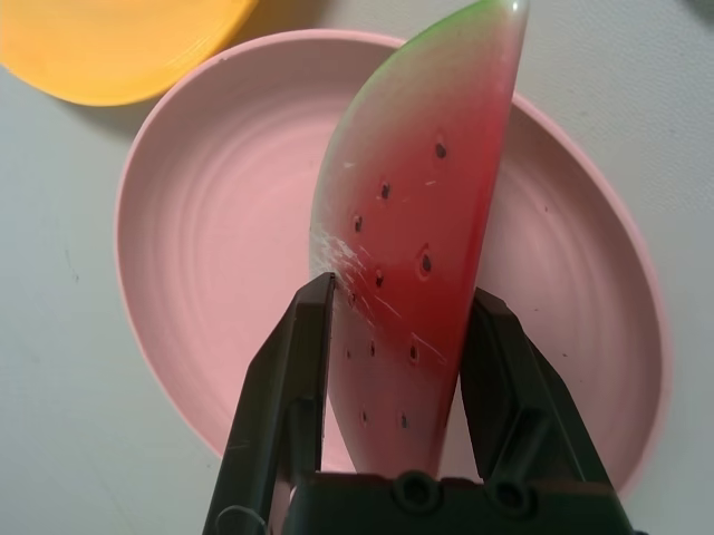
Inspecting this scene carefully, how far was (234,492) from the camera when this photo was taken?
0.07m

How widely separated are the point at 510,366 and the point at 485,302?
2.1 centimetres

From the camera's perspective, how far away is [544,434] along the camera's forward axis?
79 millimetres

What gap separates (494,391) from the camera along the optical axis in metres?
0.09

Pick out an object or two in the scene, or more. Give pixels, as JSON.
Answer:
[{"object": "pink plate", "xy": [213, 279]}]

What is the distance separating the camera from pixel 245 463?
0.07 meters

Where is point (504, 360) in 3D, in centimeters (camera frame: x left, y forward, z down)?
(-3.1, 9.1, 1.9)

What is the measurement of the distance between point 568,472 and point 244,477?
53 millimetres

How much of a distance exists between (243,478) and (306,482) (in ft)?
0.04

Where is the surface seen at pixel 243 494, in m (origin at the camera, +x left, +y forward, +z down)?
(0.017, 0.065, 0.033)

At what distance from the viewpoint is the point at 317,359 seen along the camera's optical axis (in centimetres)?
8.7

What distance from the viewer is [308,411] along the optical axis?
78 mm

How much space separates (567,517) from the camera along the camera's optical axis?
0.06 metres

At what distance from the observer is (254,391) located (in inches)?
3.28
